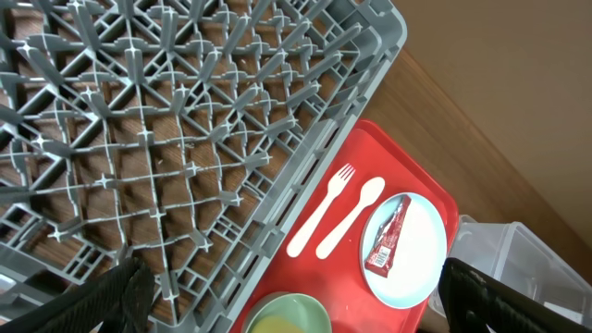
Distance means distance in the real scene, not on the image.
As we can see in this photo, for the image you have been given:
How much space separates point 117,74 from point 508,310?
38.6 centimetres

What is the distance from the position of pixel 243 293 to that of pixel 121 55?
11.36 inches

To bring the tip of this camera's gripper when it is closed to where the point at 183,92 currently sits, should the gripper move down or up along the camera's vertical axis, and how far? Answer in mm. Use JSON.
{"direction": "up", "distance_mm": 110}

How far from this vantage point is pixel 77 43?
30.9cm

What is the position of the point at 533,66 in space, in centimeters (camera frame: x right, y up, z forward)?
(35.7, 15.3, 44.7)

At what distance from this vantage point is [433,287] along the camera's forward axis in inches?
19.82

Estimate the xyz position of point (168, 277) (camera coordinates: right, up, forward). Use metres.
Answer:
(-0.141, -0.121, 0.330)

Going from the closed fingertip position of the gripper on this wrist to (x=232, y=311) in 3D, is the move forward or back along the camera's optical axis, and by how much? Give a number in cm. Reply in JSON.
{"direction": "forward", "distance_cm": 18.4}

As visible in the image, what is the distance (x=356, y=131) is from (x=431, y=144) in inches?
6.87

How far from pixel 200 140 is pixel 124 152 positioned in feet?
0.271

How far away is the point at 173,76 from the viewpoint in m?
0.348

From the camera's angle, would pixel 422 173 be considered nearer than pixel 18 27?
No

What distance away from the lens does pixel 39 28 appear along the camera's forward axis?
30.7 cm

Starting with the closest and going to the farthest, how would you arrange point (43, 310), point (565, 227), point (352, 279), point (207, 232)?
1. point (43, 310)
2. point (207, 232)
3. point (352, 279)
4. point (565, 227)

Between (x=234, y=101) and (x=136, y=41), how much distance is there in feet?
0.402

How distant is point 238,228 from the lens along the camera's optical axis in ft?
1.221

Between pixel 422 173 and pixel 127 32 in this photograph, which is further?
pixel 422 173

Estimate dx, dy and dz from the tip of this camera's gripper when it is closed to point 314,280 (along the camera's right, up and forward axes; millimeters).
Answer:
(27, -128, 333)

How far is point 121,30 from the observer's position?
0.331 meters

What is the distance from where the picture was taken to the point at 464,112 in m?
0.598

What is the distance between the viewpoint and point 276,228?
12.34 inches

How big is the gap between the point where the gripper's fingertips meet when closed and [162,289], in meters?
0.288

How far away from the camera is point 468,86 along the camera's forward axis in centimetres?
54.0

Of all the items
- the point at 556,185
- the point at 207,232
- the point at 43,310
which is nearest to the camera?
the point at 43,310

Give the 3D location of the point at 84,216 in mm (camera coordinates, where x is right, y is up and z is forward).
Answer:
(-222, -52, 311)

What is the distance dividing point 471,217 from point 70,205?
0.617 m

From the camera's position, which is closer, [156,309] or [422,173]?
[156,309]
